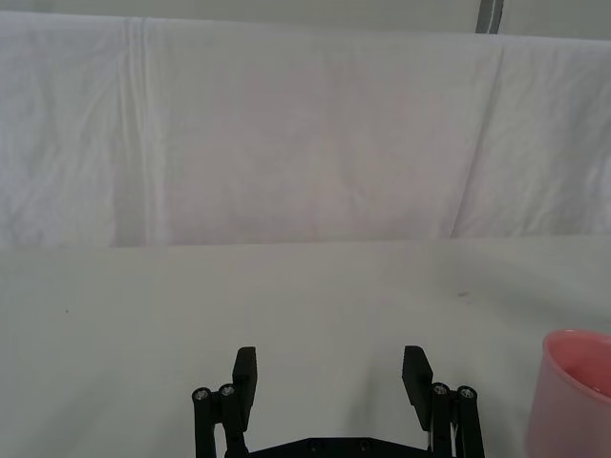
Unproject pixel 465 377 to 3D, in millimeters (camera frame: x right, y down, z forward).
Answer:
(145, 138, 349)

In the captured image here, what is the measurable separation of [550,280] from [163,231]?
1.895ft

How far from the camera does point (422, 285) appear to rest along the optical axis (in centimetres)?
49.1

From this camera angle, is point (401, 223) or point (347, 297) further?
point (401, 223)

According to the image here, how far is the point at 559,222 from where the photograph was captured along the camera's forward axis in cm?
71.2

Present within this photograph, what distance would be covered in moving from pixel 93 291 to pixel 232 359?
21.8 centimetres

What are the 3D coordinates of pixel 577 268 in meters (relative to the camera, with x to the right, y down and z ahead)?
(0.391, 0.058, 0.547)

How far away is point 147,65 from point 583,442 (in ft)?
1.911

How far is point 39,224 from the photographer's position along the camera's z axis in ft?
1.915

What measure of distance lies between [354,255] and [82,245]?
0.434m

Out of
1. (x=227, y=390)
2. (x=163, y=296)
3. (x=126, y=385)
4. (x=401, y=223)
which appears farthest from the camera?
(x=401, y=223)

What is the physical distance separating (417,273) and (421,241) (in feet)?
0.347

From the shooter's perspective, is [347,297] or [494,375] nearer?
[494,375]

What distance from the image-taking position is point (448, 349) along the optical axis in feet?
1.252

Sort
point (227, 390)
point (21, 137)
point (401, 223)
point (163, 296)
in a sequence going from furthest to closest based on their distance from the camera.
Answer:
point (401, 223) → point (21, 137) → point (163, 296) → point (227, 390)

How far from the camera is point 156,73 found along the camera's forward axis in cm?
50.5

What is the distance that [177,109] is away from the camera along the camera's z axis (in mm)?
530

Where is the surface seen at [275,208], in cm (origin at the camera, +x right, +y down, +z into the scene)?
(-5.5, -3.4, 62.1)

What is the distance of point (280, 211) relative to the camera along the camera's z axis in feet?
2.047

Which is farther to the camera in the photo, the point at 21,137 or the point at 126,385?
the point at 21,137

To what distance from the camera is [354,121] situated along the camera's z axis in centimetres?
57.1

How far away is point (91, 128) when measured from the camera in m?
0.527

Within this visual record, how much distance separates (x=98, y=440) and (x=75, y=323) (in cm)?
15.9
